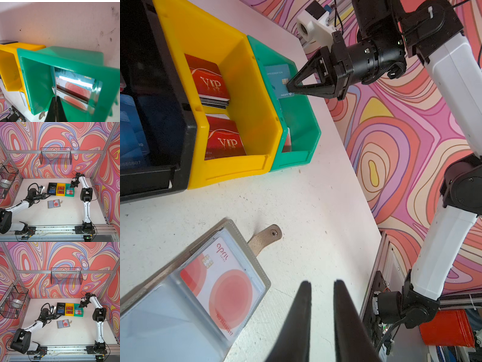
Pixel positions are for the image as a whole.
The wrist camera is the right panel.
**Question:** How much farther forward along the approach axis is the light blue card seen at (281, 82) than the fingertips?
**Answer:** 32.8 cm

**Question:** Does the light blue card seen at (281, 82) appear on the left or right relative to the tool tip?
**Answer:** left

